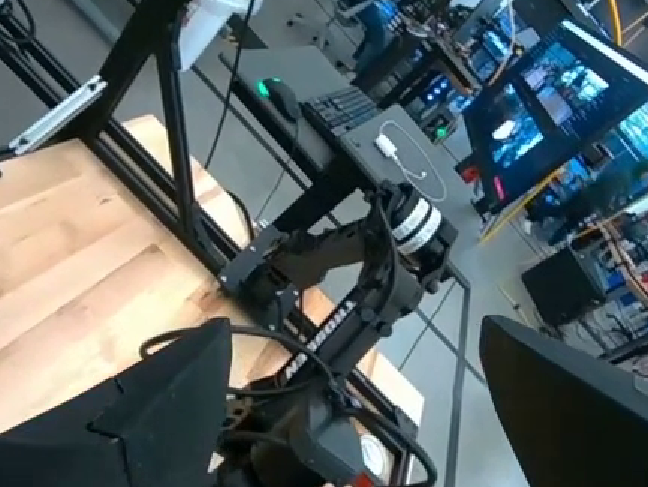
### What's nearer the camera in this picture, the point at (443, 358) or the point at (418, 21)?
The point at (443, 358).

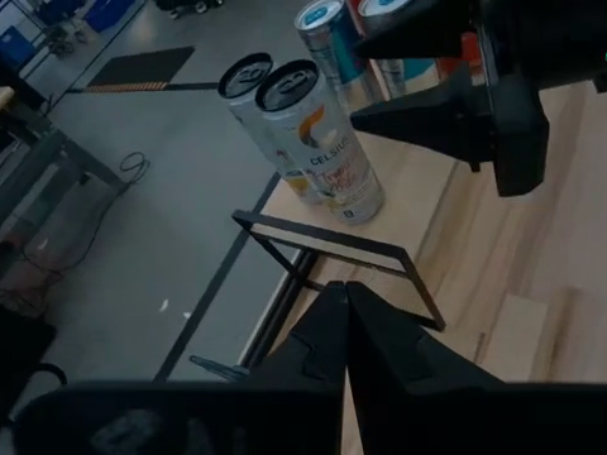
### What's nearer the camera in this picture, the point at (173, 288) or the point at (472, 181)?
The point at (472, 181).

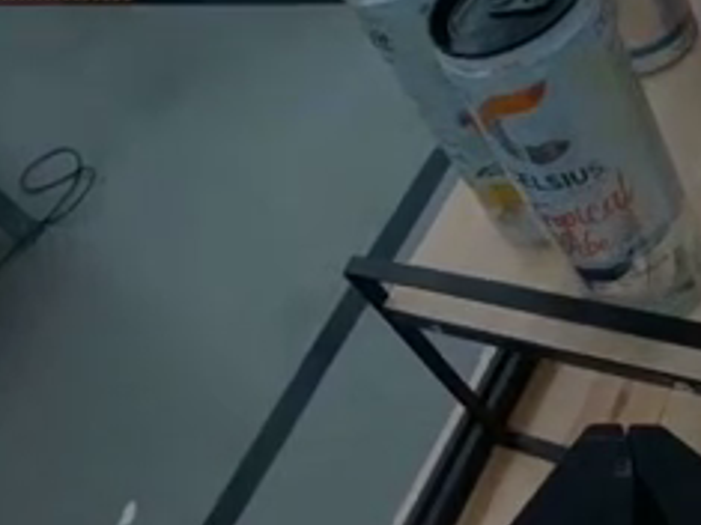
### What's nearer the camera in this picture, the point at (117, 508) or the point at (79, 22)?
The point at (117, 508).

